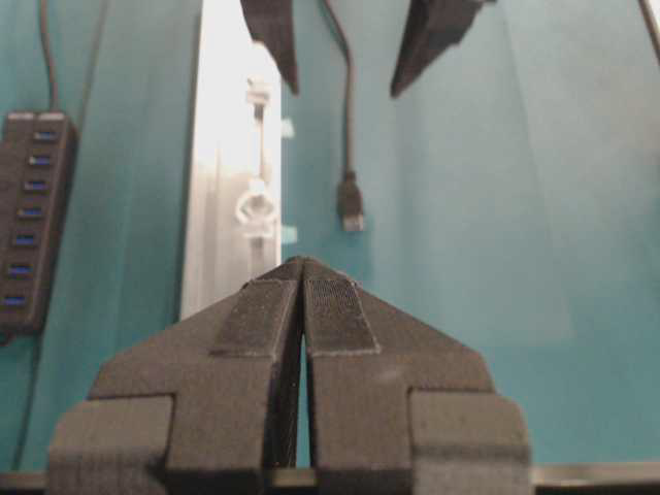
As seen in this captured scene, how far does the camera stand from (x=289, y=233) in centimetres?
45.1

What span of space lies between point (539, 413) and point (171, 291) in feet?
0.80

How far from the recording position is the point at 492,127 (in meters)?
0.51

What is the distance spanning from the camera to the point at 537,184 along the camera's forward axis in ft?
1.59

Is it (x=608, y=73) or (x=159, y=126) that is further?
(x=608, y=73)

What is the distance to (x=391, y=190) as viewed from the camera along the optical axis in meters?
0.47

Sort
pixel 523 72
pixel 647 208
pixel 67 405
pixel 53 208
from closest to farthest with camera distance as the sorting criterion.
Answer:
pixel 67 405 → pixel 53 208 → pixel 647 208 → pixel 523 72

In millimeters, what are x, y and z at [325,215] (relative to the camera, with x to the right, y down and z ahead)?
(6, -20, 460)

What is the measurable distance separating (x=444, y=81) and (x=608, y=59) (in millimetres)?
149

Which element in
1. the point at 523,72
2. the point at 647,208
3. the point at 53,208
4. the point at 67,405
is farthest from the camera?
the point at 523,72

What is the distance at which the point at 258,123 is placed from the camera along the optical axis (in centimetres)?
47.0

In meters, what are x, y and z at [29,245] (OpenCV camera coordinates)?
(-0.181, 0.001, 0.413)

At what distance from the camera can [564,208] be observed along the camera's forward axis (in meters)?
0.48

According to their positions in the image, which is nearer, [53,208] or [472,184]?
[53,208]

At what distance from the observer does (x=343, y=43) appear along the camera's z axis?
54.1 centimetres

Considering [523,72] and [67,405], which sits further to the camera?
[523,72]

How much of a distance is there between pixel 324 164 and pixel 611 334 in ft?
0.75

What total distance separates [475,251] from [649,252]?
12.6cm

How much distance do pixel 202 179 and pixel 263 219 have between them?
6.2 centimetres

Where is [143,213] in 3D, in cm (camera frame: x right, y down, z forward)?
(-11.8, -2.0, 44.8)

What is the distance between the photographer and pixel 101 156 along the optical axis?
0.47 m

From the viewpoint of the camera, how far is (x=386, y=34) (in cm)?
55.0

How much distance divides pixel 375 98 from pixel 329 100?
3.7cm
